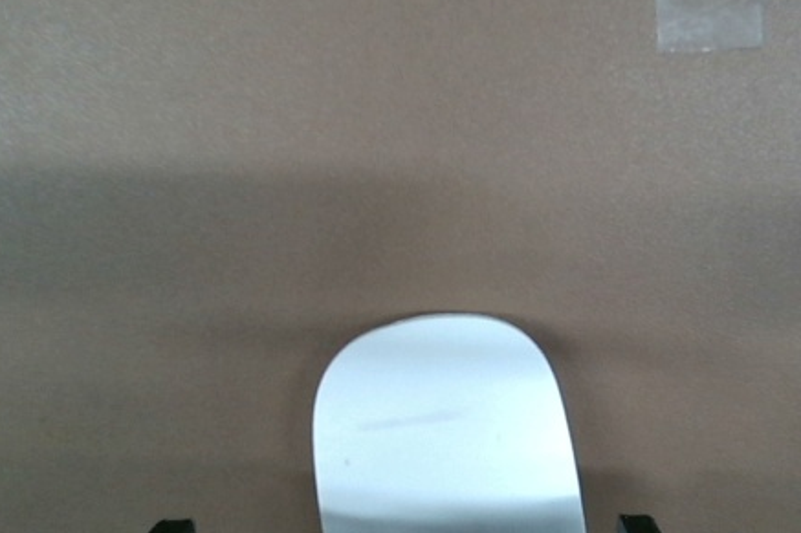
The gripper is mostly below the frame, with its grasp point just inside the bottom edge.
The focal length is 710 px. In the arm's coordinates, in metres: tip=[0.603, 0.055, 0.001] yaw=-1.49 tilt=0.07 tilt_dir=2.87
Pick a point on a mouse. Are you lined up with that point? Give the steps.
Mouse: at (459, 532)
Where the gripper would land: (410, 530)
Error right in the picture ≈ 0.012 m
Error up in the picture ≈ 0.000 m
Picture right, in the arm's axes = (cos(yaw), sin(yaw)) = (cos(-1.49), sin(-1.49)) = (0.081, -0.997)
Picture up, in the arm's axes = (-sin(yaw), cos(yaw)) = (0.997, 0.081)
Move = error right × picture right + error up × picture up = 0.012 × (0.081, -0.997) + 0.000 × (0.997, 0.081) = (0.001, -0.012) m
Target = tip + move = (0.603, 0.055) + (0.001, -0.012) = (0.604, 0.043) m
Length of the move = √(0.001² + (-0.012)²) = 0.012 m
Lined up (within 0.02 m)? 0.012 < 0.02, so yes
